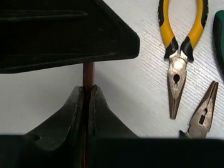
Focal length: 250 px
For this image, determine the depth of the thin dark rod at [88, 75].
It's 0.139 m away.
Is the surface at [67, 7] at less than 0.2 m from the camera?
yes
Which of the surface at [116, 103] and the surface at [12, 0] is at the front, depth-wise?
The surface at [12, 0], by the look of it.
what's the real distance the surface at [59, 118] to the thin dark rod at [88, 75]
0.047 m or so.
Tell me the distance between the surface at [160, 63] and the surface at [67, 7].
About 0.205 m, straight-line.
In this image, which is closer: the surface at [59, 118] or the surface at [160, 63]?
That would be the surface at [59, 118].
